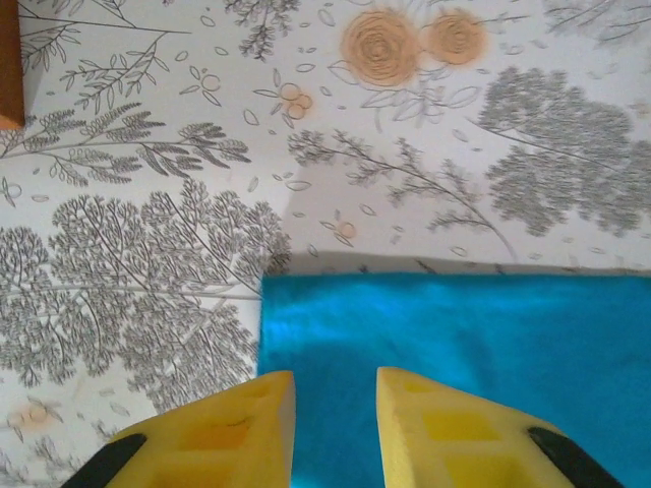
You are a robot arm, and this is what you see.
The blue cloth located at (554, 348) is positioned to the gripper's right.
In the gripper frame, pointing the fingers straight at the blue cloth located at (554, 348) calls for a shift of 11.6 cm right and 6.6 cm down.
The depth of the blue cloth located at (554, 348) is 20.5 cm.
